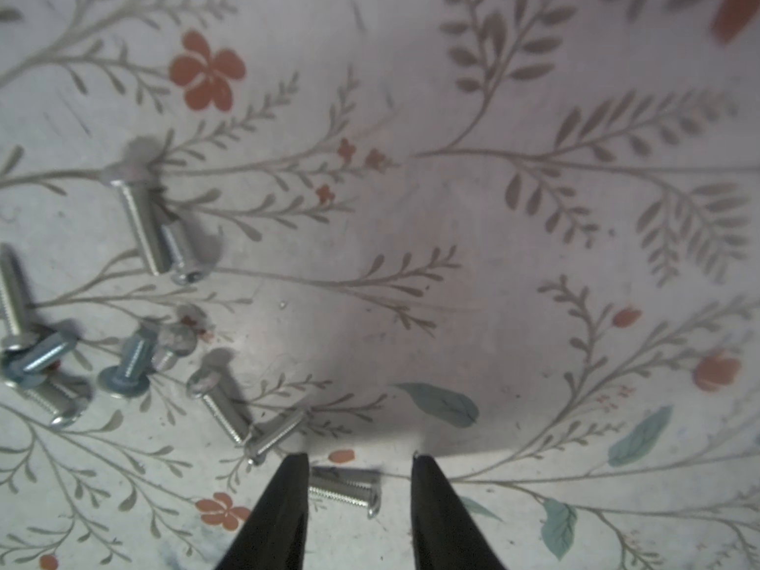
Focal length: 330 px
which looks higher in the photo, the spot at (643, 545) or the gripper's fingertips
the gripper's fingertips
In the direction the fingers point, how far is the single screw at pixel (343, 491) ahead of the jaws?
approximately 0.6 cm
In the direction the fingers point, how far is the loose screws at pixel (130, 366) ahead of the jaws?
approximately 0.6 cm
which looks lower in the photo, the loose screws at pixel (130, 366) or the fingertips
the fingertips
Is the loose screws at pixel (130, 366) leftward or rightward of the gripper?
left
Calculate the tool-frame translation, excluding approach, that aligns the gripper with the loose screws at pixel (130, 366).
left 6.0 cm and up 3.2 cm
